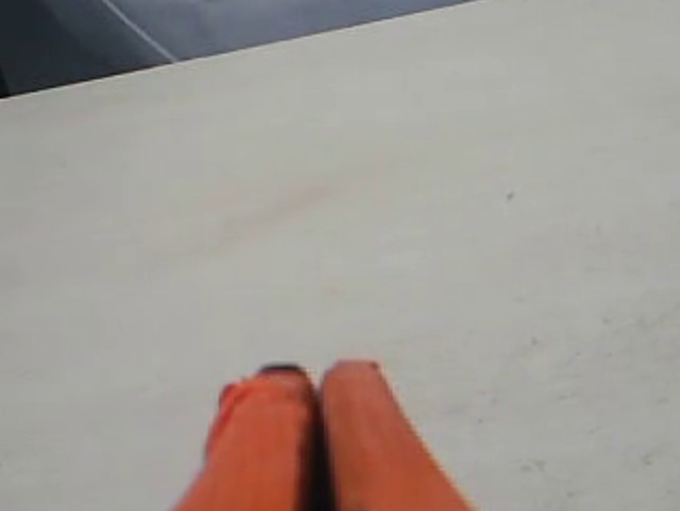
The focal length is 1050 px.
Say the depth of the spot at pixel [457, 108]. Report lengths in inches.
Looks like 23.2 inches.
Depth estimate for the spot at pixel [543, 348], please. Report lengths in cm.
The spot at pixel [543, 348] sits about 41.8 centimeters away.
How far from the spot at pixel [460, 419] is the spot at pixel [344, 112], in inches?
Just about 10.3 inches.
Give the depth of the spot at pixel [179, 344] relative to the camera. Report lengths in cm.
46.1 centimeters or so.
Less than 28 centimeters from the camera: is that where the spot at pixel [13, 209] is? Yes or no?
No
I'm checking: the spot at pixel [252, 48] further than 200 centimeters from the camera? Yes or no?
No
